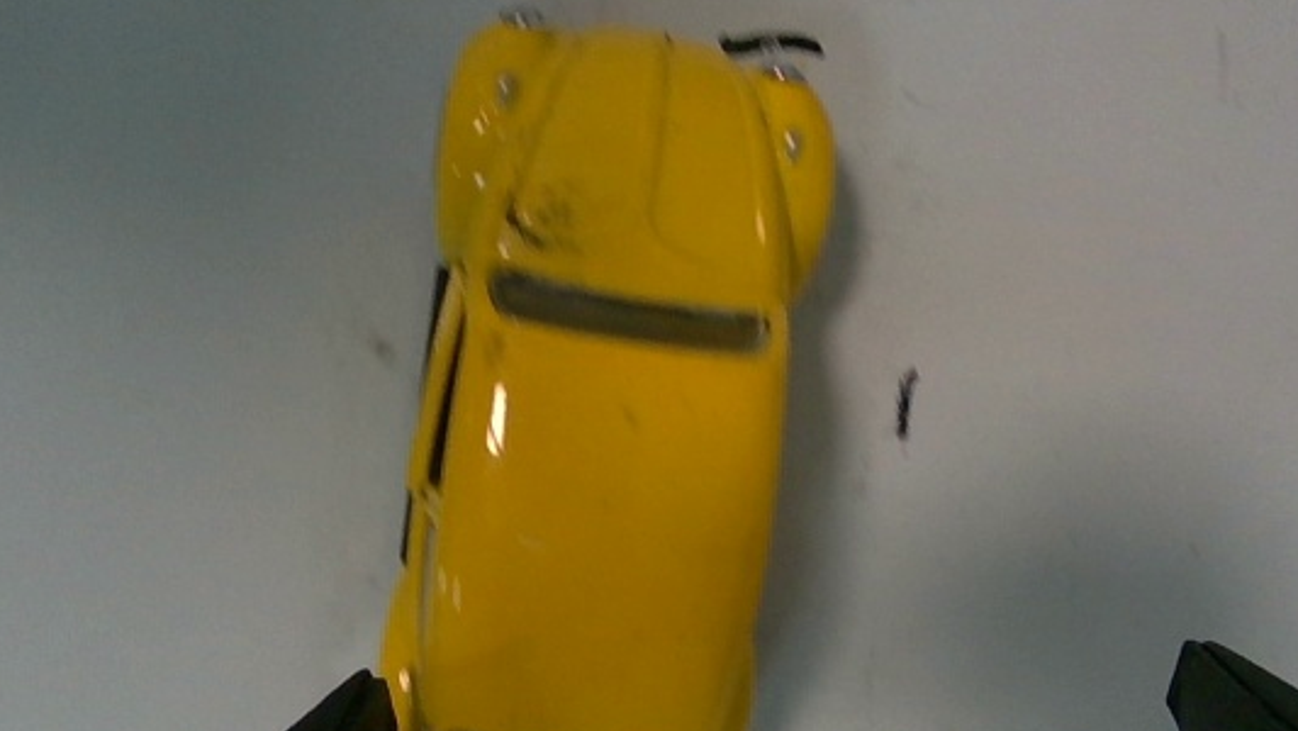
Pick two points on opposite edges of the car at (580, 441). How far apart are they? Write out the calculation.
True size: about 3.9 cm
Edge pixels: (419, 423), (777, 463)
Size in the image = sqrt((777 - 419)^2 + (463 - 423)^2) = 360 px
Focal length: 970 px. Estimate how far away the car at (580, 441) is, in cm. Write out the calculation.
Depth = focal length * true size / size in the image = 970 * 3.9 / 360 = 10.5 cm
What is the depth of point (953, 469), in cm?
15.0
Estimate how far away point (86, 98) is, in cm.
12.6
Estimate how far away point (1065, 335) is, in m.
0.152
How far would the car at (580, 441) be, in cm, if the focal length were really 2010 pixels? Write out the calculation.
Depth = focal length * true size / size in the image = 2010 * 3.9 / 360 = 21.8 cm
